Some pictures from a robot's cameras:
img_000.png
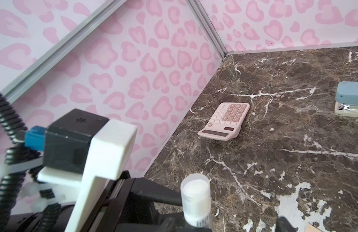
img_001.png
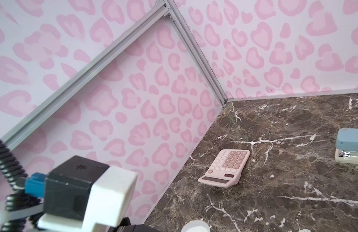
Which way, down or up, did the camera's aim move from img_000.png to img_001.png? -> up
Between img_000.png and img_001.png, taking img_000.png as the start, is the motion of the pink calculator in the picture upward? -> no
